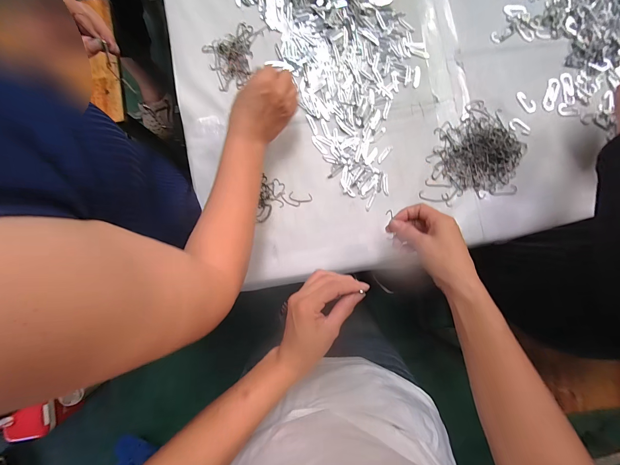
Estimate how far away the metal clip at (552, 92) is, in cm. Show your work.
Opposite edges: (556, 78), (547, 111)
True size ≈ 5.7 cm
Apparent size = √((556 - 547)² + (111 - 78)²) = 34 px
Focal length ≈ 290 px
Depth = focal length × true size / apparent size = 290 × 5.7 / 34 = 48.6 cm
